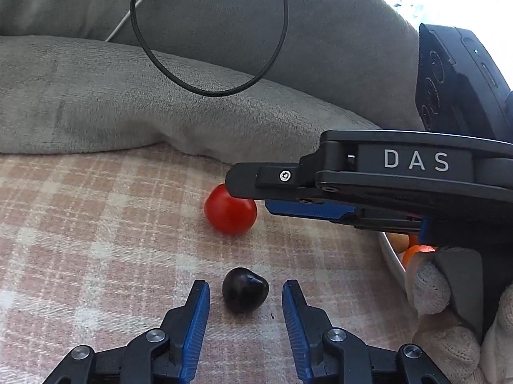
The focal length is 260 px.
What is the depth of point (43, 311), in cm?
8.8
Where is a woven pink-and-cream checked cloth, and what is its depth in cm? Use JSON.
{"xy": [41, 257], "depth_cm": 10.3}
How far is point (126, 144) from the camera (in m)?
0.168
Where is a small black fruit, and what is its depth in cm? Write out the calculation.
Position in the image: (245, 291)
Endpoints: (223, 281), (262, 303)
Span in the image = sqrt((262 - 223)^2 + (303 - 281)^2) = 45 px
True span: about 2.3 cm
Distance = focal length * true span / span in the image = 260 * 2.3 / 45 = 13.3 cm
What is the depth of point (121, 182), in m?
0.155
